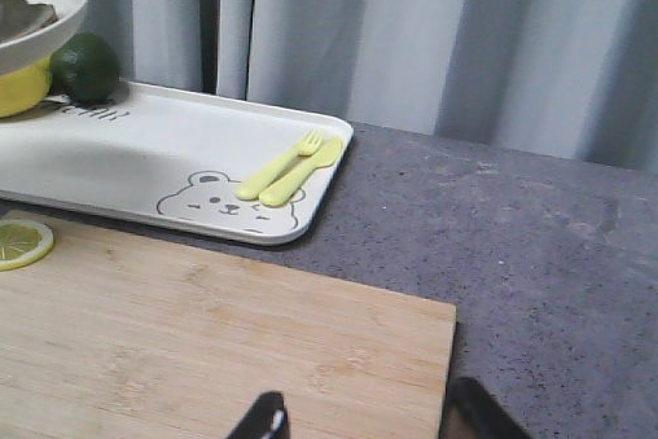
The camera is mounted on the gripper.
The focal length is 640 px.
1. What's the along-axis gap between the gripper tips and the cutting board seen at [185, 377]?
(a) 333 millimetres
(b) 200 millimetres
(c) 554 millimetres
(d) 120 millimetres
b
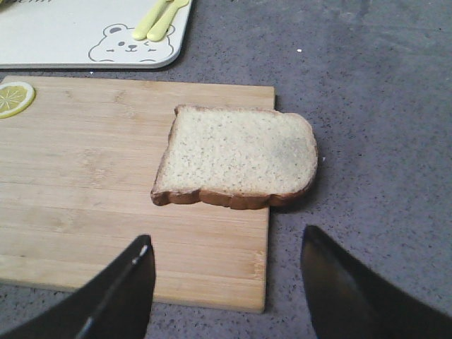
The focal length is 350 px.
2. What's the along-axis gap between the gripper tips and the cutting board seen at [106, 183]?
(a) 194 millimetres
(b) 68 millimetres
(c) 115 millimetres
a
